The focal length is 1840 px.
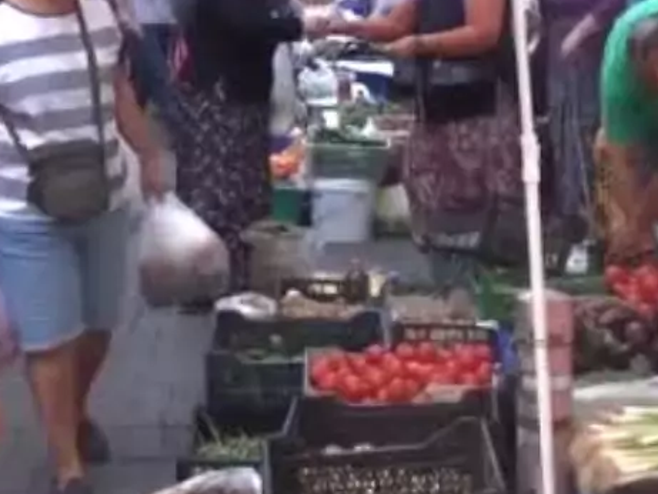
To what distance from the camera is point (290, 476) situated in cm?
455

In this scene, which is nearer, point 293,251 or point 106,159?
point 106,159

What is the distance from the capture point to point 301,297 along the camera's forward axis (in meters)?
6.79

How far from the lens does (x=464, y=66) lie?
748cm

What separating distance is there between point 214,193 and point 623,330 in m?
3.42

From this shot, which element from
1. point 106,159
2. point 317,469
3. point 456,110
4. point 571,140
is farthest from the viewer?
point 571,140

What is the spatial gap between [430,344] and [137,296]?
123 inches

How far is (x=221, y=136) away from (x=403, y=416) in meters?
3.35

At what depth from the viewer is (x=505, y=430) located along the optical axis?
5029 millimetres

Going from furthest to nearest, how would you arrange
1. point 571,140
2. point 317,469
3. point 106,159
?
point 571,140 → point 106,159 → point 317,469

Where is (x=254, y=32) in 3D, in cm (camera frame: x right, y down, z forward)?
(-32, -93, 793)

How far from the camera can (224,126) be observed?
813cm

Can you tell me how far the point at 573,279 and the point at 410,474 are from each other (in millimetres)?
1779

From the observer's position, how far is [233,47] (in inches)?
314

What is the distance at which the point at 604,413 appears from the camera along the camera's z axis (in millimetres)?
4353

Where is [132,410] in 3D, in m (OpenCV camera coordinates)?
(-0.74, 0.61, 6.94)

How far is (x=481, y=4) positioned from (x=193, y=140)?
1.54 metres

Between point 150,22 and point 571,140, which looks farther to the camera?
point 150,22

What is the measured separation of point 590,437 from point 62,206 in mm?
1850

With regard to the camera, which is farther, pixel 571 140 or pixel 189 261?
pixel 571 140

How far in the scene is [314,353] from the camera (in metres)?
5.77

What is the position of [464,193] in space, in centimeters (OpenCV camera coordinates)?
(56, -22, 754)

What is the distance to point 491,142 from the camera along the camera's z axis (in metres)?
7.54
